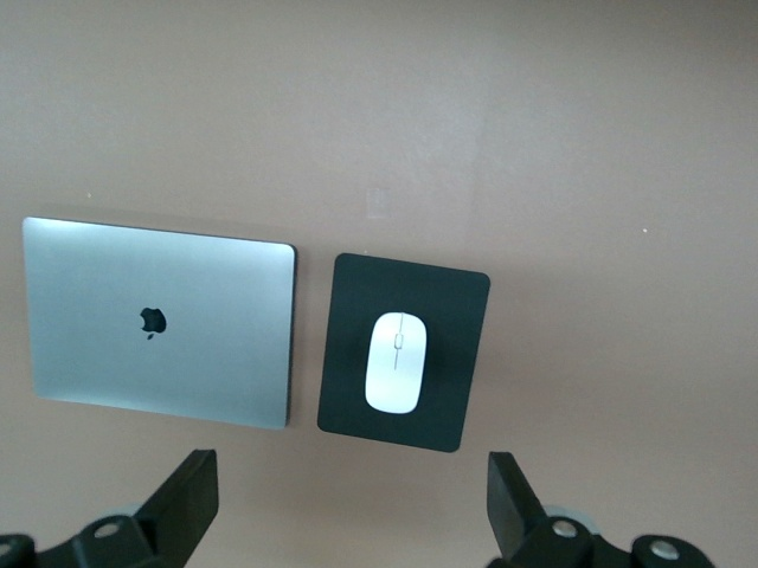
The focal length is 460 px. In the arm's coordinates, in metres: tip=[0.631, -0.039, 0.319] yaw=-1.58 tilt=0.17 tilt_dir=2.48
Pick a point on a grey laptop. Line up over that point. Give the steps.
Grey laptop: at (167, 322)
Spot straight below the gripper: (405, 279)
Gap right in the image ≈ -0.262 m
Gap up in the image ≈ -0.044 m
Image right, in the arm's axes = (cos(yaw), sin(yaw)) = (cos(-1.58), sin(-1.58)) = (-0.009, -1.000)
Image up, in the arm's axes = (-sin(yaw), cos(yaw)) = (1.000, -0.009)
Move = gap right · image right + gap up · image up = -0.262 · (-0.009, -1.000) + (-0.044) · (1.000, -0.009) = (-0.042, 0.262) m
New position = tip + move = (0.631, -0.039) + (-0.042, 0.262) = (0.589, 0.223) m
Length of the move = √((-0.042)² + 0.262²) = 0.265 m
Lined up before moving (within 0.02 m)? 0.265 ≥ 0.02, so no
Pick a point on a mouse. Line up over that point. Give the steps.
Mouse: at (398, 336)
Spot straight below the gripper: (405, 279)
Gap right in the image ≈ -0.006 m
Gap up in the image ≈ -0.056 m
Image right, in the arm's axes = (cos(yaw), sin(yaw)) = (cos(-1.58), sin(-1.58)) = (-0.009, -1.000)
Image up, in the arm's axes = (-sin(yaw), cos(yaw)) = (1.000, -0.009)
Move = gap right · image right + gap up · image up = -0.006 · (-0.009, -1.000) + (-0.056) · (1.000, -0.009) = (-0.056, 0.007) m
New position = tip + move = (0.631, -0.039) + (-0.056, 0.007) = (0.575, -0.032) m
Length of the move = √((-0.056)² + 0.007²) = 0.056 m
Lined up before moving (within 0.02 m)? 0.056 ≥ 0.02, so no
